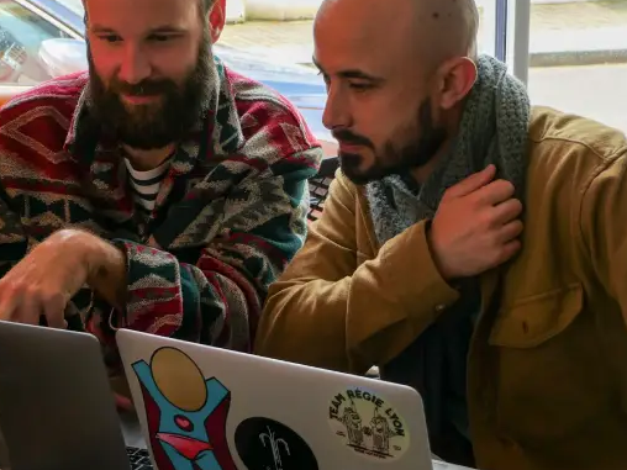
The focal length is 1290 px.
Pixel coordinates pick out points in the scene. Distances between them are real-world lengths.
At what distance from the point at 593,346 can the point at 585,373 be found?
0.03 metres

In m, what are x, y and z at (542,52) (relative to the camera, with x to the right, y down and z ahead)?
(0.54, -0.43, 3.00)

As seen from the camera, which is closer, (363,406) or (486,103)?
(363,406)

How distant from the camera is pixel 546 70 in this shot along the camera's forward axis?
302 centimetres

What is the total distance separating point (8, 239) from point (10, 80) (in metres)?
0.80

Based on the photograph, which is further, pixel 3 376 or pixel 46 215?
pixel 46 215

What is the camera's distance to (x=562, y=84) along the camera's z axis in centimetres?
306

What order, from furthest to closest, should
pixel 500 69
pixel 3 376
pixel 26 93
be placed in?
pixel 26 93 → pixel 500 69 → pixel 3 376

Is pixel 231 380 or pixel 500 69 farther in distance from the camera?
pixel 500 69

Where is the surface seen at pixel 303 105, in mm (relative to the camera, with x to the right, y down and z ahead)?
(-22, -278, 2773)

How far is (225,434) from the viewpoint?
1214 mm

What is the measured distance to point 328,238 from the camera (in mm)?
1705

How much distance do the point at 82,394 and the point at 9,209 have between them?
0.58m

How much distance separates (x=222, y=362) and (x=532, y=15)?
199 cm

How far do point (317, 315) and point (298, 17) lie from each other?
1.31 m

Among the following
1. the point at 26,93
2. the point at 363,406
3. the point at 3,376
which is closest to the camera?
the point at 363,406

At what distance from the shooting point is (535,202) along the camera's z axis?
1.46 metres

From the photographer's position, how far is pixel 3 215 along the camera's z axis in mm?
1766

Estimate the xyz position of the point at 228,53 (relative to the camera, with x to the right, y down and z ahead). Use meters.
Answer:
(-0.18, -0.38, 2.74)

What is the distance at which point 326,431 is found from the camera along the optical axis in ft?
3.74

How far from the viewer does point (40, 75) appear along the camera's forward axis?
2502 mm

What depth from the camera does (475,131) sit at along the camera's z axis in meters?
1.52

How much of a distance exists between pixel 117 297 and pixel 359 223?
0.32 m
